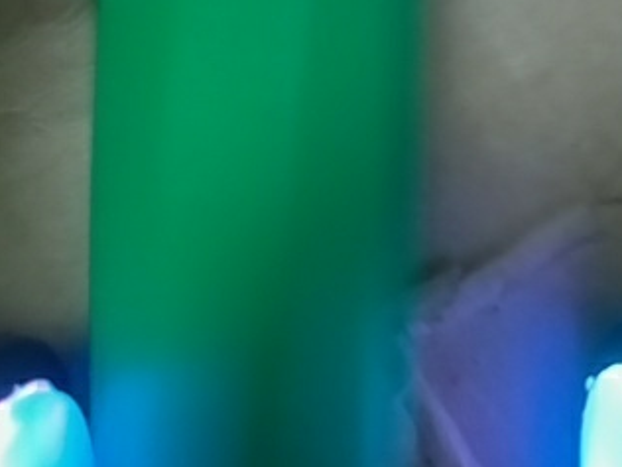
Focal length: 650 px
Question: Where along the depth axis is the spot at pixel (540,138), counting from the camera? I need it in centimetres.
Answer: 6.8 cm

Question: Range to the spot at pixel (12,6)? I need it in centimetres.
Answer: 7.1 cm

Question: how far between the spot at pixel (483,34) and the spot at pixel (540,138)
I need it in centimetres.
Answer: 1.3 cm

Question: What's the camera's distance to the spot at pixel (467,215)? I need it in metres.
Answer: 0.070 m

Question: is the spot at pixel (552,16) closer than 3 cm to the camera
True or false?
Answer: false

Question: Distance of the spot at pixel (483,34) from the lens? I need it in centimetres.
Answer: 6.8 cm

